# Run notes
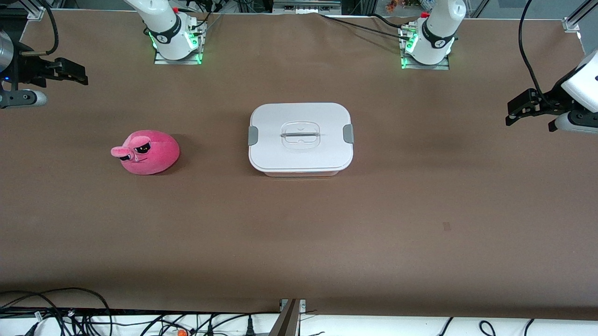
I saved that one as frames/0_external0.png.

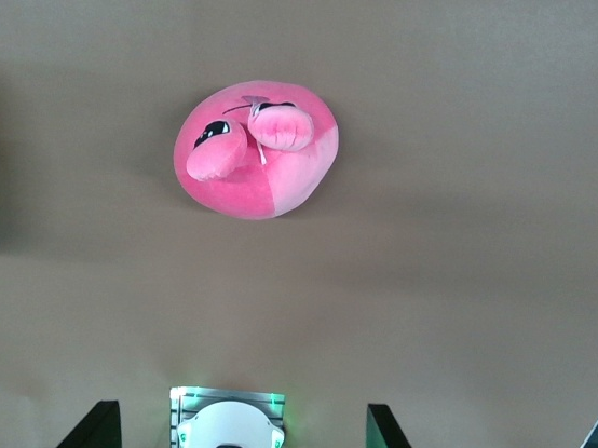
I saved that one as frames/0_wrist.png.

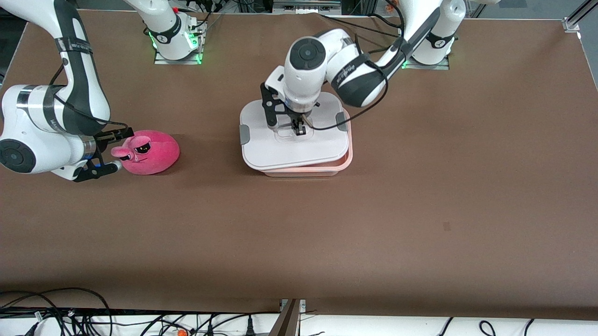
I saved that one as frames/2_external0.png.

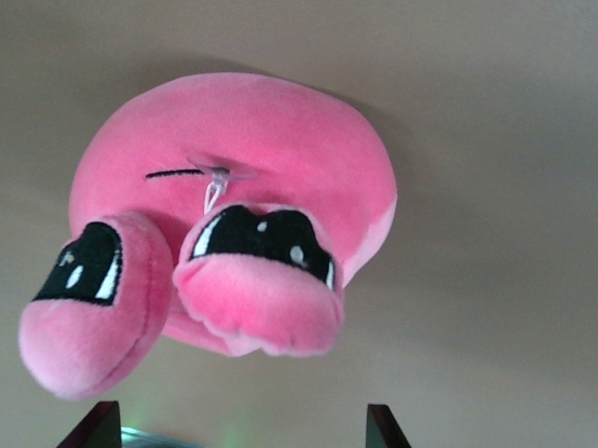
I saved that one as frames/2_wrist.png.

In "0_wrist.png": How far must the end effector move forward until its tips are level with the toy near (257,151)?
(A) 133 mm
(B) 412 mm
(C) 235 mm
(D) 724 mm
C
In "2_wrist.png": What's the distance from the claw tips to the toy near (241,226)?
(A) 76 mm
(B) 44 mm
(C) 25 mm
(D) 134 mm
A
